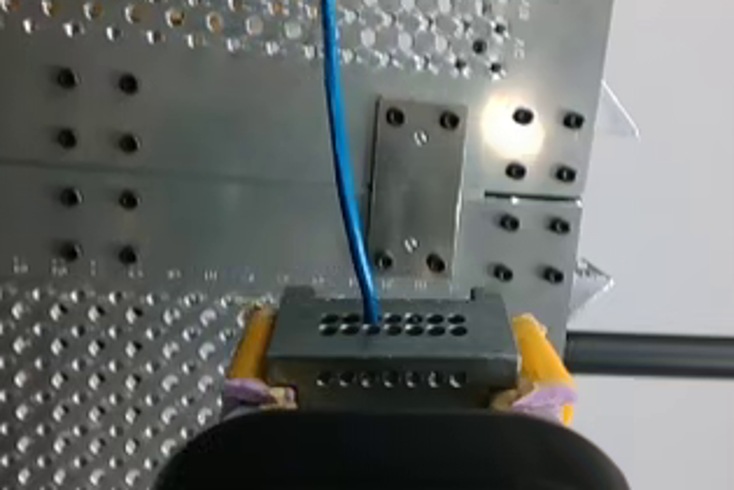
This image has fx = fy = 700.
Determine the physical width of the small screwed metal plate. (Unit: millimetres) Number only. 50
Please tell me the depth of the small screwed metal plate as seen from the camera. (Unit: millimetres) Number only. 394
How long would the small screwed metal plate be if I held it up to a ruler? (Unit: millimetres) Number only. 98
